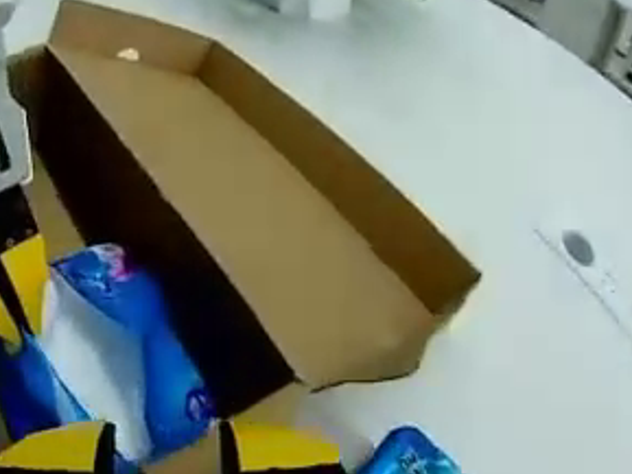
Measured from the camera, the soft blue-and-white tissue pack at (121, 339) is 184 mm away.
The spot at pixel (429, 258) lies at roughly 284 mm from the camera.
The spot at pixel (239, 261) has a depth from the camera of 190 mm.
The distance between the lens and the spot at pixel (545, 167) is 458 mm.
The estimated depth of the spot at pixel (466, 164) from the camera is 422 mm.
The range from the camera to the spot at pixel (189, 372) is 188 mm.
